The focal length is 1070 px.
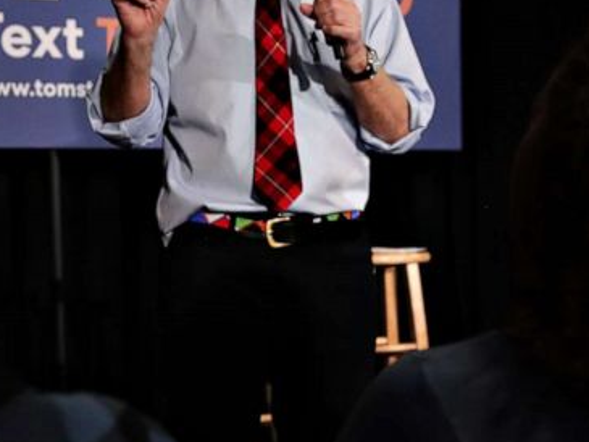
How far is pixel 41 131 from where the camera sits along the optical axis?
3636 mm

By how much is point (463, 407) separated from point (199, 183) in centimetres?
132

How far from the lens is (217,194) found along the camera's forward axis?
6.61 feet

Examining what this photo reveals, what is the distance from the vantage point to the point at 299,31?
2167 millimetres

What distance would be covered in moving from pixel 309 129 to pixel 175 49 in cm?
32

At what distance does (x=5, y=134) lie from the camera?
3.58 metres

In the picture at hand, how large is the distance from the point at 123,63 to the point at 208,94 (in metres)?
0.19

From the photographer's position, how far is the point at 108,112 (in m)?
2.04

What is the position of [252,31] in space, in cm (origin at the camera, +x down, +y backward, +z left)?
(-38, -213, 8)

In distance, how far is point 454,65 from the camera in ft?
13.8

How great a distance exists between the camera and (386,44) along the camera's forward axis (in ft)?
7.19

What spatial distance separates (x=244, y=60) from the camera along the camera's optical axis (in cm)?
211

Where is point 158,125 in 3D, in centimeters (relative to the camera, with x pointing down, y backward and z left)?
(-19, -210, 26)

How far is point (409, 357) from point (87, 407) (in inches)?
10.7

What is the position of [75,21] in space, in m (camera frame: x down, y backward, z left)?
(-0.68, -3.66, 0.74)

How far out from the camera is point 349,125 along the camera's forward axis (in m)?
2.10
